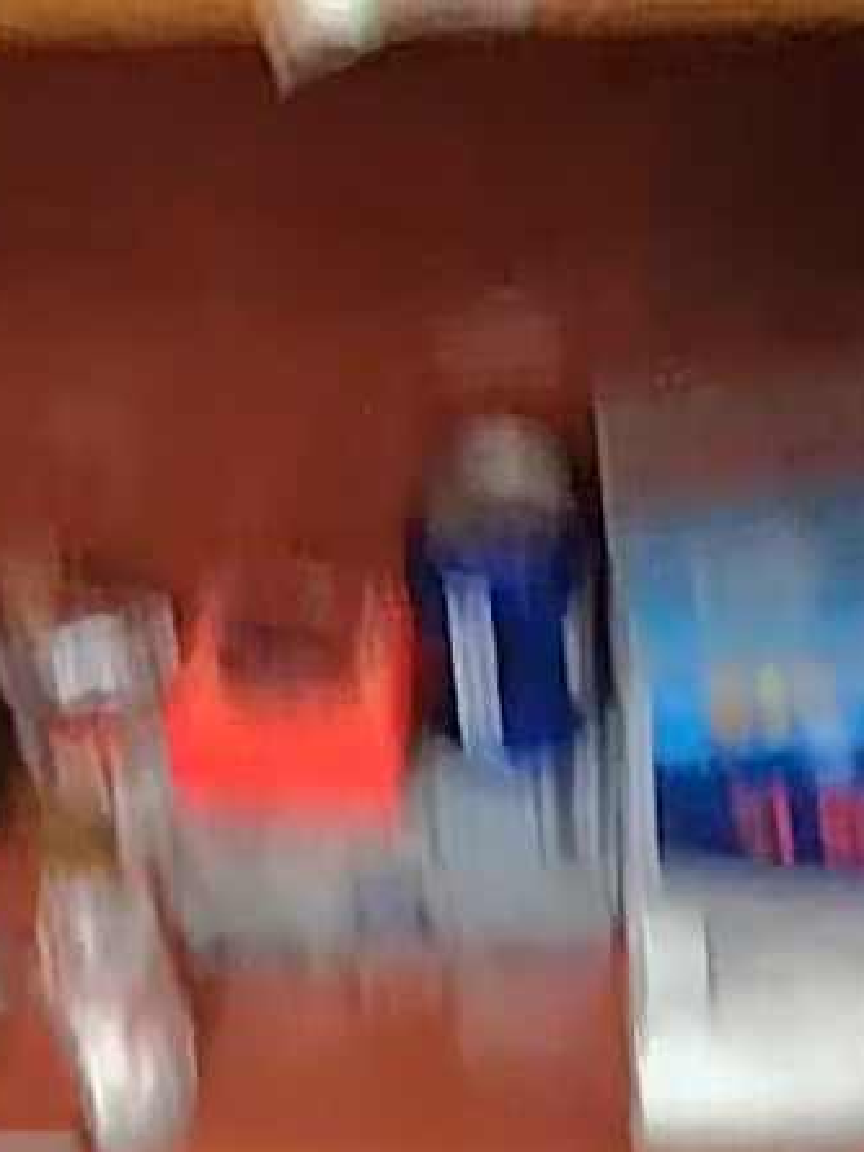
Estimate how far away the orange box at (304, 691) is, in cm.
67.7
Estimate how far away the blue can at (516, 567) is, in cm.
64.0
